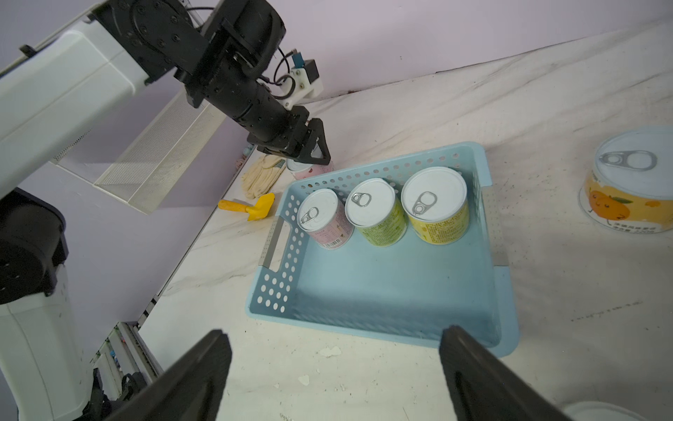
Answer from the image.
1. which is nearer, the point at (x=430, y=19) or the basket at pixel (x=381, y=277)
basket at pixel (x=381, y=277)
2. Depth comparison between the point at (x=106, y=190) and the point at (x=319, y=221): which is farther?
point at (x=106, y=190)
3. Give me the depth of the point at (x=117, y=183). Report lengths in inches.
21.3
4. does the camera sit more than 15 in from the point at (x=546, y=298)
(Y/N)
N
